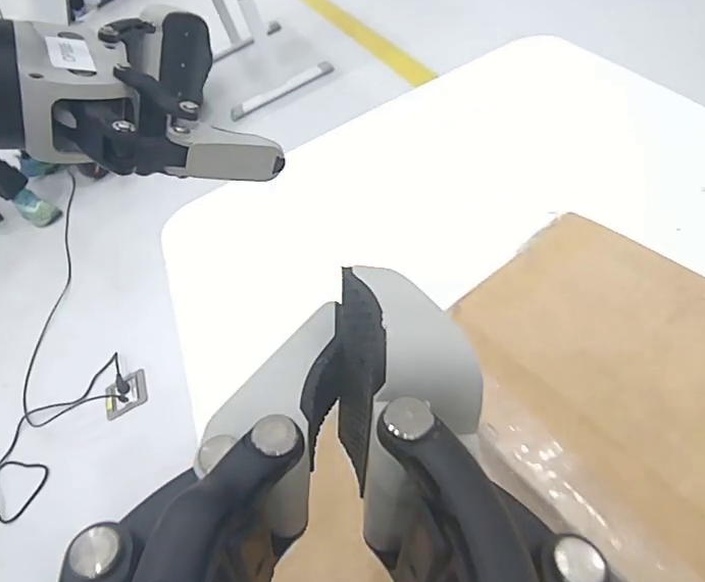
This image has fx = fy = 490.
Input: Say which is nearer to the lens: the spot at pixel column 541, row 385 or the spot at pixel column 52, row 387. Format: JSON
Output: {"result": "spot at pixel column 541, row 385"}
Input: Which object, the spot at pixel column 197, row 263 or the spot at pixel column 441, row 521, has more distance to the camera? Format: JSON
Output: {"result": "spot at pixel column 197, row 263"}
Input: Of the two, the spot at pixel column 89, row 566 and the spot at pixel column 516, row 234, which is closest to the camera? Format: JSON
Output: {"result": "spot at pixel column 89, row 566"}
Input: Tell me the distance from the viewpoint to the spot at pixel column 11, row 313. Give it in centimetres. Round it. Format: JSON
Output: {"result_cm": 167}
Input: What distance is there between the spot at pixel column 541, row 385 and the spot at pixel column 89, row 566? Give it in centimetres. Round it. Format: JSON
Output: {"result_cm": 17}
